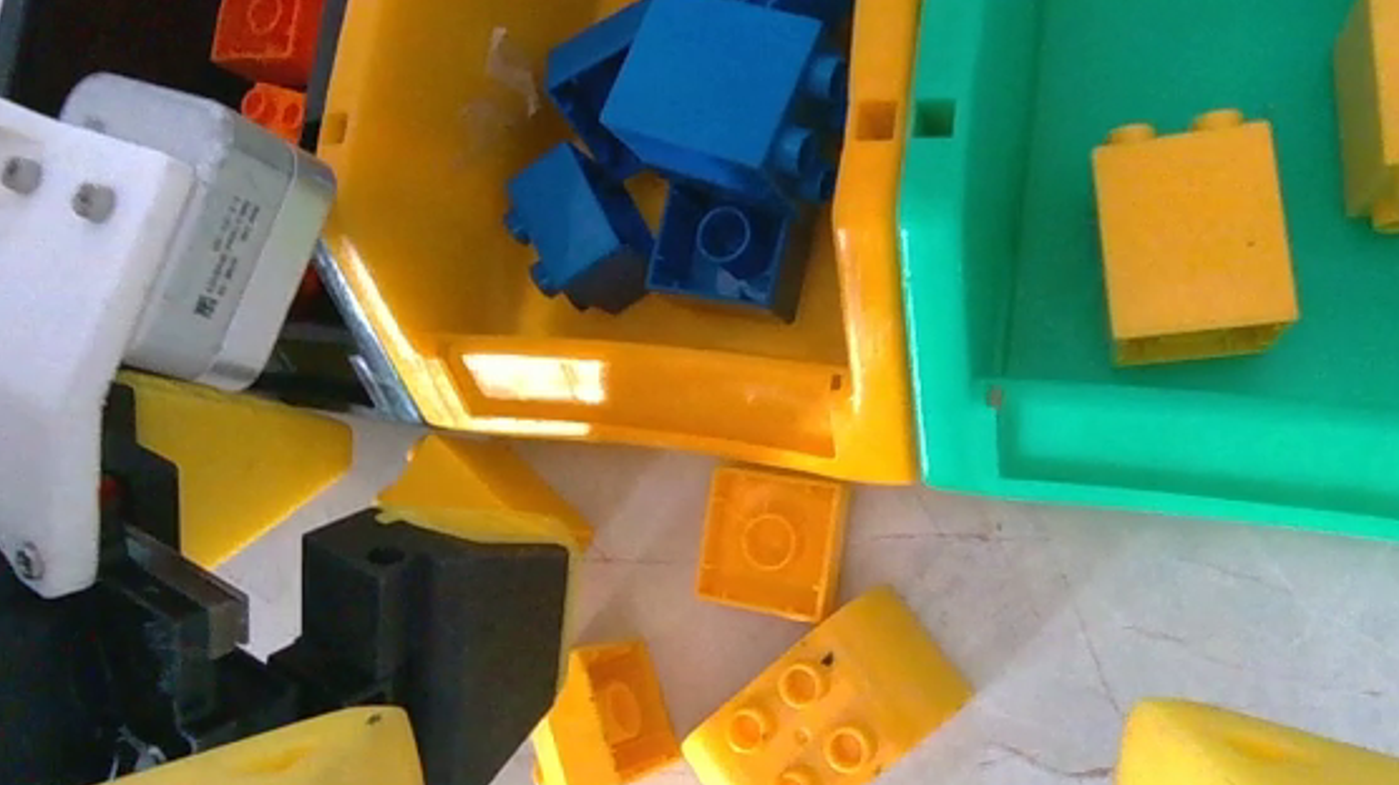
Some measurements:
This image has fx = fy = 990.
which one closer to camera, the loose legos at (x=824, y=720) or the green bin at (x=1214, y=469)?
The green bin
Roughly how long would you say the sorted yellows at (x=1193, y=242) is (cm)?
4.5 centimeters
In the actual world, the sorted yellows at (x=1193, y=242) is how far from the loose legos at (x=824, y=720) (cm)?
12.1 centimeters
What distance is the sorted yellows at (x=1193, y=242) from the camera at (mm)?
181 millimeters
